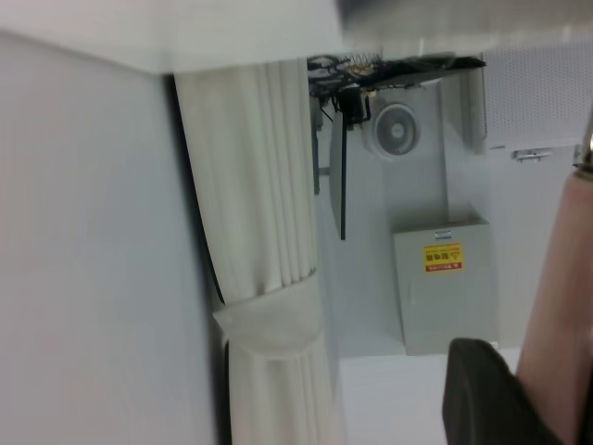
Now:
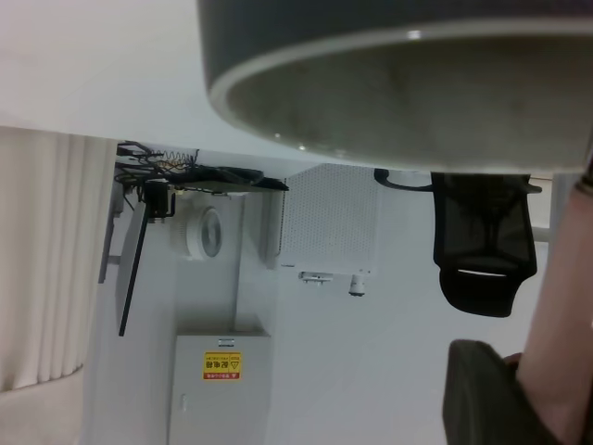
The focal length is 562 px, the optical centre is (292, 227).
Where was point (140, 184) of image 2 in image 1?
[334, 95]
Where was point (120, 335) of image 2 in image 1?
[342, 239]
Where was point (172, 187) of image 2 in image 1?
[364, 90]
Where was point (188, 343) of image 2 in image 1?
[405, 240]
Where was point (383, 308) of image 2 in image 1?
out of view
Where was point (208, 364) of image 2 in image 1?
[429, 257]
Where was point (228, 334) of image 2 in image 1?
[443, 226]
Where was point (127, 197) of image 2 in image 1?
[324, 109]
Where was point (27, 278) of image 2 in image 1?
[256, 200]
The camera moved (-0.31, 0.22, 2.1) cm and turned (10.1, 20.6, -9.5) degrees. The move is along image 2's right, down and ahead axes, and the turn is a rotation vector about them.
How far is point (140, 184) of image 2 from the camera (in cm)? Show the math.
Match in image 1: (334, 95)
Lens distortion: small
Corrected for the turn = (334, 95) rotated by (-10.1, -20.6, 9.5) degrees = (143, 186)
Parallax in x = 143 - 140 = 3 px, too small to triangulate
Estimated depth ≈ 162.2 cm
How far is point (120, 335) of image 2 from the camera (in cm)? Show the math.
Match in image 1: (342, 239)
Lens distortion: small
Corrected for the turn = (342, 239) rotated by (-10.1, -20.6, 9.5) degrees = (124, 333)
Parallax in x = 124 - 120 = 4 px, too small to triangulate
Estimated depth ≈ 129.9 cm
